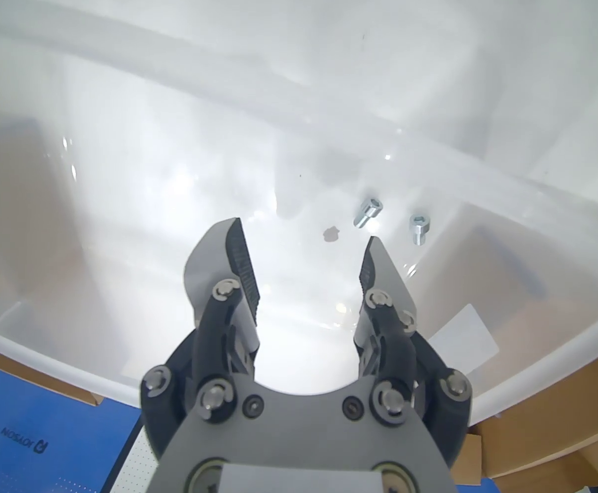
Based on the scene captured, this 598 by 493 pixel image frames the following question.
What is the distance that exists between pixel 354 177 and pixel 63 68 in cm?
18.7

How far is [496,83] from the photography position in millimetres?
116

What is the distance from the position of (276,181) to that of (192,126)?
0.196 ft

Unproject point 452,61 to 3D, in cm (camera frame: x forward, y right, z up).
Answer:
(11.3, 7.7, 9.3)

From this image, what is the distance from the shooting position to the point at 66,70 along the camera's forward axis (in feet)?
0.402

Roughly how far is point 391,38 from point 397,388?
14.9 cm

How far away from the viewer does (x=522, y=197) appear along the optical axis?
14.3 cm

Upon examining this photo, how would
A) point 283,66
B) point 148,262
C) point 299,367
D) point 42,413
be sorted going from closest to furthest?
point 283,66 < point 148,262 < point 299,367 < point 42,413

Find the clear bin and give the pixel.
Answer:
[52,362]

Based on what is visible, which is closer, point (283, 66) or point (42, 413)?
point (283, 66)

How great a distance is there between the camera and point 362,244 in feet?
0.573

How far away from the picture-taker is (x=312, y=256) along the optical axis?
0.608 feet

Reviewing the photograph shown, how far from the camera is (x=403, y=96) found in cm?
12.3

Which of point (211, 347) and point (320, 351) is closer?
point (211, 347)

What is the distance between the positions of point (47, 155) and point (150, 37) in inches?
4.60

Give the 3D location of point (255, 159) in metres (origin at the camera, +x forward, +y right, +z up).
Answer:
(0.147, -0.027, 0.054)

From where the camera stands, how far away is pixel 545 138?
4.98 inches

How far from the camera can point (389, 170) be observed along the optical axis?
14.4cm
